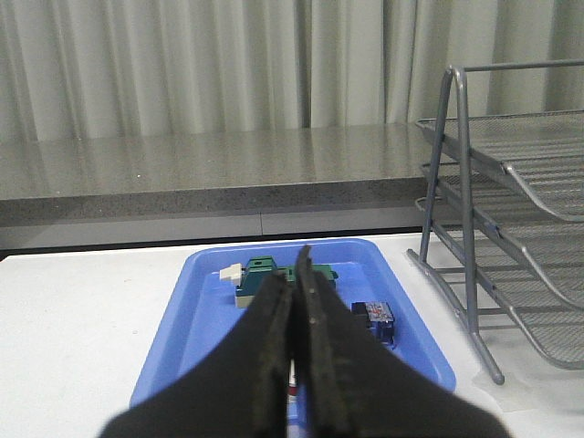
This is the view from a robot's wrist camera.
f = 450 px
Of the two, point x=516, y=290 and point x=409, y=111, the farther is point x=409, y=111.
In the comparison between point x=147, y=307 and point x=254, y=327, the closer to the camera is point x=254, y=327.
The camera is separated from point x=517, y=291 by 518 mm.
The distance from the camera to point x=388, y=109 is 1204 mm.
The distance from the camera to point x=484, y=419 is 61 mm.
